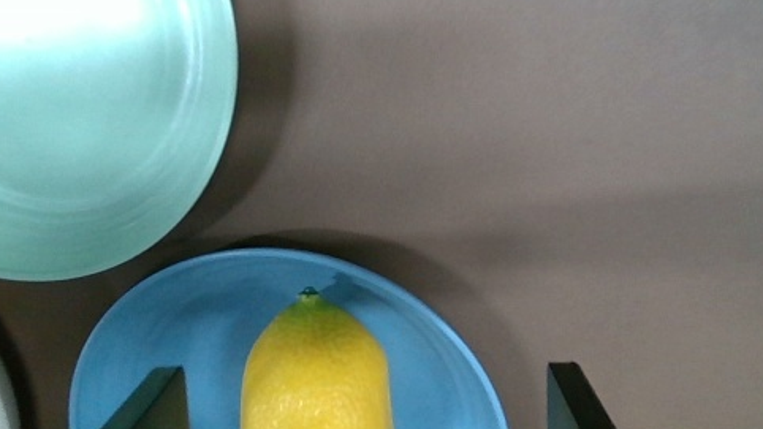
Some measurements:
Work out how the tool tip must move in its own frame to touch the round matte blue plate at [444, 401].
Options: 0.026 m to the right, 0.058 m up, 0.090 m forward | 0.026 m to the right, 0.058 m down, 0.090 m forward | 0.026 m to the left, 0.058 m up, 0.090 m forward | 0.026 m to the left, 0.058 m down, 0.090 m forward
0.026 m to the right, 0.058 m down, 0.090 m forward
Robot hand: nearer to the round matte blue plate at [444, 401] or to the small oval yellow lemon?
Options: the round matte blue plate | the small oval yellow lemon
the small oval yellow lemon
